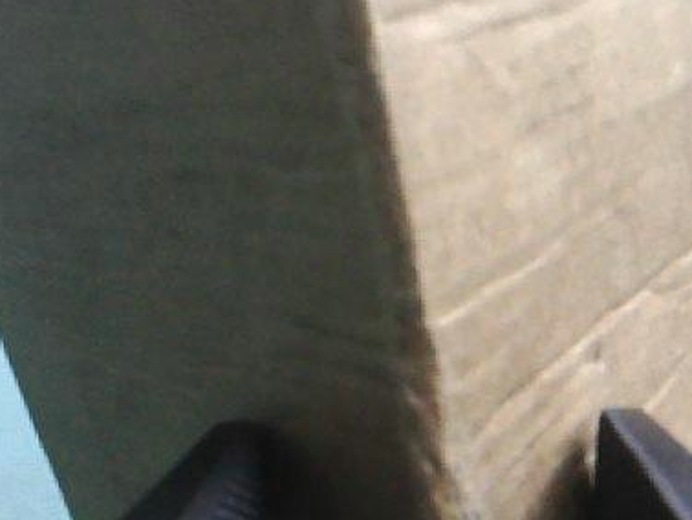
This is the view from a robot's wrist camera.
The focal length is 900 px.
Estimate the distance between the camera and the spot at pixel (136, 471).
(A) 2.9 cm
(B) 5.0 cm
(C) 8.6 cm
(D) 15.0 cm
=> D
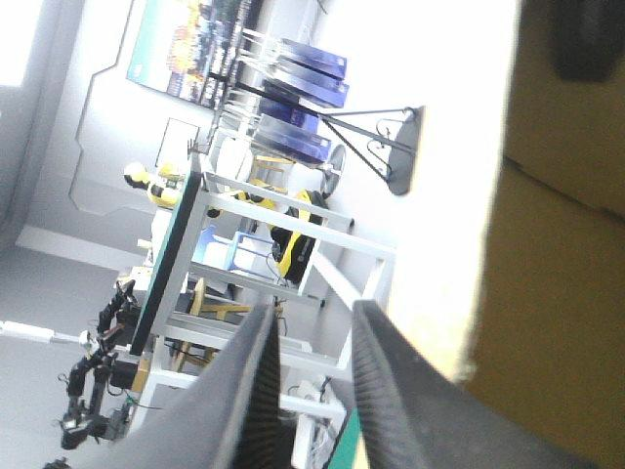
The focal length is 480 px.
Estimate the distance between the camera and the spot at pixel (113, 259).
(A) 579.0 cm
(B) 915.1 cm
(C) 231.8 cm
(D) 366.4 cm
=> A
